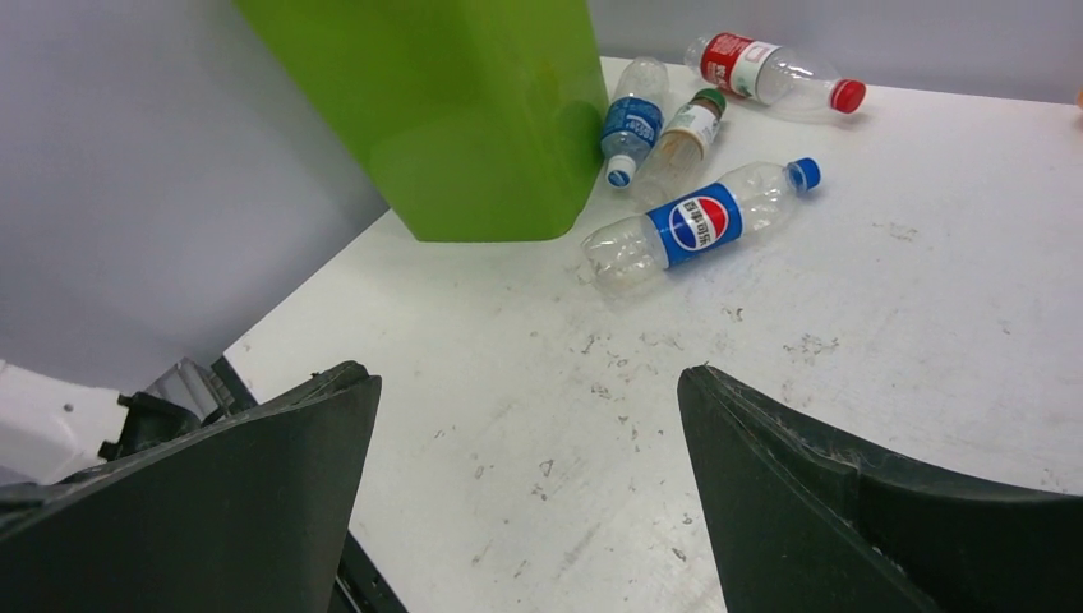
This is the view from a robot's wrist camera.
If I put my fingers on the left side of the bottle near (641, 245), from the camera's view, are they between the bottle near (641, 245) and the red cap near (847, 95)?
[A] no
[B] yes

A

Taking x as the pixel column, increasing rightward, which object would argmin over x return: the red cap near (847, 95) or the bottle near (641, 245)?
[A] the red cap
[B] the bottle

B

